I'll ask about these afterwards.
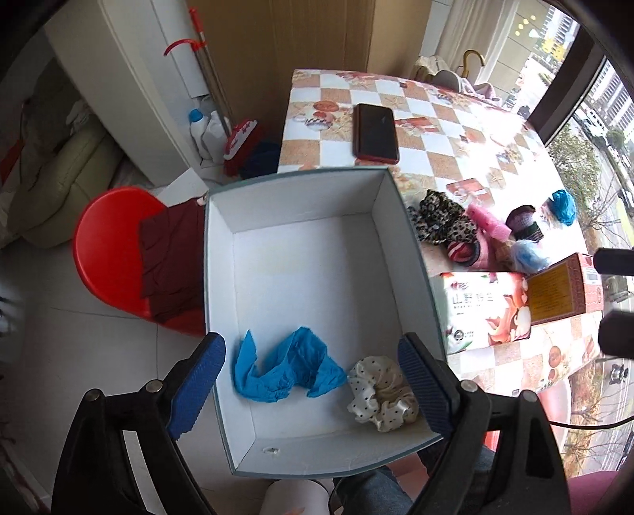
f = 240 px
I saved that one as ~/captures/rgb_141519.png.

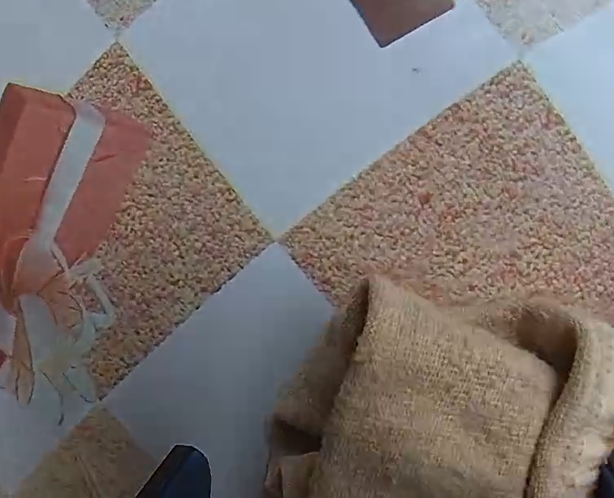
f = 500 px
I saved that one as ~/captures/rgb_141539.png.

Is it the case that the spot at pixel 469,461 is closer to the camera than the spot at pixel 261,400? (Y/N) Y
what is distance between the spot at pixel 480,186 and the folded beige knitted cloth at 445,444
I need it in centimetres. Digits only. 5
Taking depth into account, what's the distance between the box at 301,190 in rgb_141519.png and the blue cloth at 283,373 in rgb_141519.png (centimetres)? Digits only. 20
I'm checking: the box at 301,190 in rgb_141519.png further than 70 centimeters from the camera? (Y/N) N
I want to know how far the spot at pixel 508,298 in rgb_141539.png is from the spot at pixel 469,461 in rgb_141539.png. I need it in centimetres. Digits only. 4
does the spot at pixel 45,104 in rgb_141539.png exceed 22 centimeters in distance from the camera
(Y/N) N
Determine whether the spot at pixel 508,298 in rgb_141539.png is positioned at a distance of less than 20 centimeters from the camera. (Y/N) Y
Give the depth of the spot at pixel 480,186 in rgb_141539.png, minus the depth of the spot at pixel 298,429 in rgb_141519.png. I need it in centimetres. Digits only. -14
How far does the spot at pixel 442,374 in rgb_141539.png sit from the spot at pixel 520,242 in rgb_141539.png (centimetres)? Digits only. 4
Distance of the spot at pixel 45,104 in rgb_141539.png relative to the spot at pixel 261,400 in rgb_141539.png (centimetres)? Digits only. 9
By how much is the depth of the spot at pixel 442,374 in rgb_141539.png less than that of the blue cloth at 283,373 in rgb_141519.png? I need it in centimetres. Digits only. 16
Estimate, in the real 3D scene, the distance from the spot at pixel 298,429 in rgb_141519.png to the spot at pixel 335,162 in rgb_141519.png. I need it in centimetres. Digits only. 39
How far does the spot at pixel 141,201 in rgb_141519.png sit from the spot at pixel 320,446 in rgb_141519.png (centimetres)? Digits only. 65
